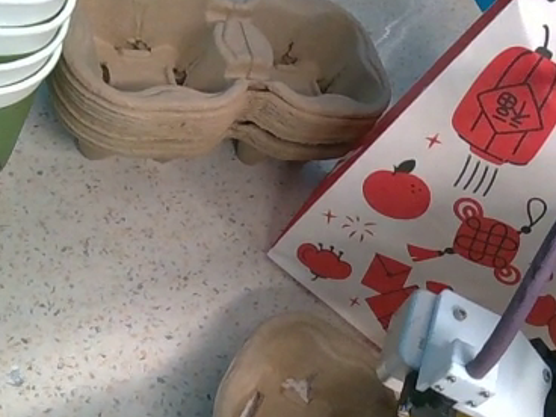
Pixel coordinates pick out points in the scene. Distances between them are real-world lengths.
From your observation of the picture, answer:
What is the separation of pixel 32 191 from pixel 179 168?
9.5cm

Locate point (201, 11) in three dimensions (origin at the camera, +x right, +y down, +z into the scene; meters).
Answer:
(-0.046, -0.122, 0.383)

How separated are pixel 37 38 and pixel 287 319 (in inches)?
7.44

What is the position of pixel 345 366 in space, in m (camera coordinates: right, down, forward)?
(0.040, 0.094, 0.344)

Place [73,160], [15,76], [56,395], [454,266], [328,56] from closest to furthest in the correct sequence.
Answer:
[15,76] < [56,395] < [454,266] < [73,160] < [328,56]

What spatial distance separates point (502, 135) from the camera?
27.3 centimetres

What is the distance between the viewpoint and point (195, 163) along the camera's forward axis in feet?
1.400

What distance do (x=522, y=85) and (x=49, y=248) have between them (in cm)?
26.7

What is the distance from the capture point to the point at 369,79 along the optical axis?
0.415 meters

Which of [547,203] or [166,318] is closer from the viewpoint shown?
[547,203]

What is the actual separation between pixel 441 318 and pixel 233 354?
6.43 inches

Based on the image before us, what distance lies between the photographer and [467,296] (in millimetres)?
342

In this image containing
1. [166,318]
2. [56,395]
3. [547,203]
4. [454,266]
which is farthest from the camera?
[166,318]

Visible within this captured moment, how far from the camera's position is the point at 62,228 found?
14.14 inches

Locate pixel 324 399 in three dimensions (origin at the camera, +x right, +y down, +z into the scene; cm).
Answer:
(2.8, 11.7, 35.3)

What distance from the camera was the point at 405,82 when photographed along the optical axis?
1.970ft

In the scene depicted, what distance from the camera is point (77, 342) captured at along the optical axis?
32.8 centimetres

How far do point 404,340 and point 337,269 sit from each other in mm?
148

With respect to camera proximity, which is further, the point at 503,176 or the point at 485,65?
the point at 503,176

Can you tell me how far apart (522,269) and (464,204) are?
50 millimetres

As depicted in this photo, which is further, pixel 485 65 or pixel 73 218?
pixel 73 218

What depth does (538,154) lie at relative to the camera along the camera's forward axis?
0.269 m

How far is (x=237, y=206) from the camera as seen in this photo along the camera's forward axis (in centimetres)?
42.4
